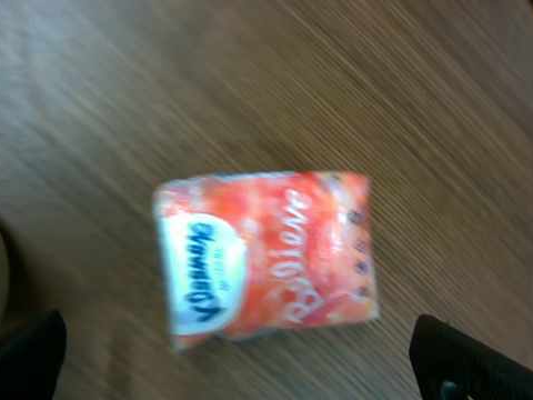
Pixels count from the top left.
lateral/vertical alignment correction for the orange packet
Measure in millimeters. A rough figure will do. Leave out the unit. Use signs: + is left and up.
[-8, 8]
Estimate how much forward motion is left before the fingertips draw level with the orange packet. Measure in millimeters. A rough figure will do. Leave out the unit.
24
